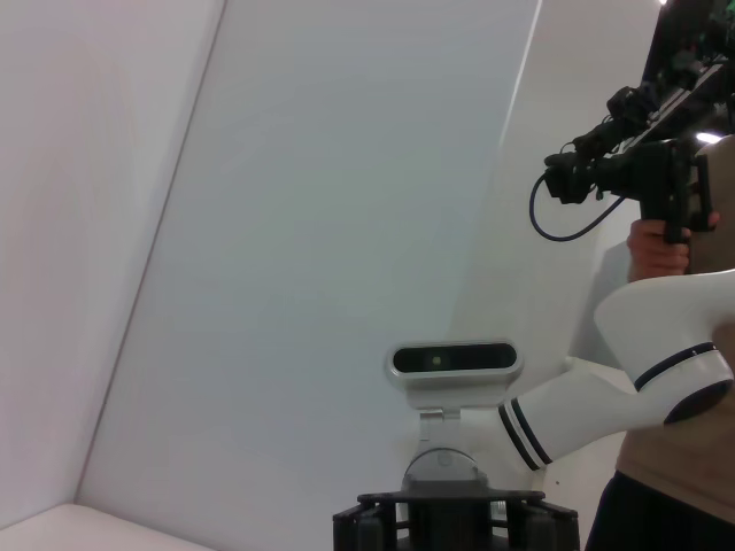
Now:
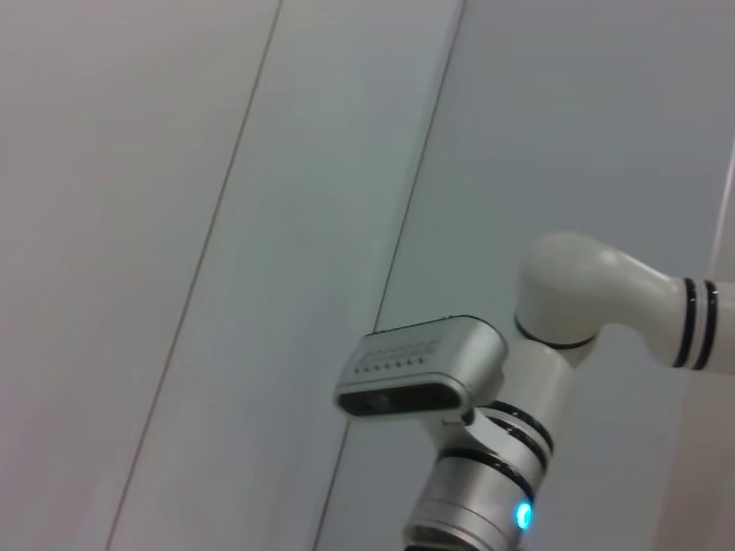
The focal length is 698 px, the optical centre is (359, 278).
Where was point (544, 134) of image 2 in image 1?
[341, 41]
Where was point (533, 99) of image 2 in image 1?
[331, 0]
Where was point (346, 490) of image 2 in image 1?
[119, 406]
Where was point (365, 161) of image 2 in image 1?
[146, 49]
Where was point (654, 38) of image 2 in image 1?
out of view
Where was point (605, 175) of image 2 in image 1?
[397, 92]
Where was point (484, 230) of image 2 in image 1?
[275, 138]
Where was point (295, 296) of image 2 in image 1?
[60, 204]
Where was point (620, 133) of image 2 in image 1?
[414, 50]
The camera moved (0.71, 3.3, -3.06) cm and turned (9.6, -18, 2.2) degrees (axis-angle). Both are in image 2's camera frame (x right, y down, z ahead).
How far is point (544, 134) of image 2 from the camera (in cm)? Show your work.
Same point in image 1: (341, 41)
Lens distortion: small
Without the rotation = (341, 41) rotated by (-9.6, 18, -2.2) degrees = (555, 156)
Parallax in y = 156 - 134 = 22 px
Pixels from centre = 156 - 278 = -122 px
Depth = (focal length · move down - pixels from centre · move ahead) / parallax = (698 · 3.3 - (-122) · (-3.06)) / 22 = (2303.4 - 373.32) / 22 = 1930.08 / 22 = 87.7 cm
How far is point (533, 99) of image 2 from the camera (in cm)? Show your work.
Same point in image 1: (331, 0)
Lens distortion: small
Without the rotation = (331, 0) rotated by (-9.6, 18, -2.2) degrees = (543, 119)
Parallax in y = 119 - 99 = 20 px
Pixels from centre = 119 - 278 = -159 px
Depth = (focal length · move down - pixels from centre · move ahead) / parallax = (698 · 3.3 - (-159) · (-3.06)) / 20 = (2303.4 - 486.54) / 20 = 1816.86 / 20 = 90.8 cm
